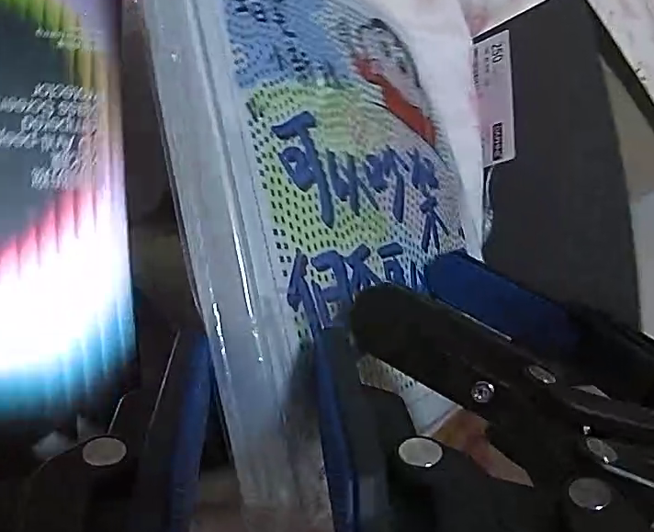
Operator: Along the camera's optical axis, how much farther is the spot at column 112, row 281 than the spot at column 11, row 441? Tell me briefly.
Robot: It's 2.4 centimeters farther away.
Operator: farther from camera: the spot at column 6, row 55 than the spot at column 496, row 8?
Robot: Nope.
Operator: From the camera, how far is the spot at column 114, row 189? Tell me briefly.
Robot: The spot at column 114, row 189 sits about 14.6 centimeters away.
Operator: Estimate the distance between the camera and the spot at column 35, row 122. Tell me briefly.
Robot: About 13.4 centimeters.
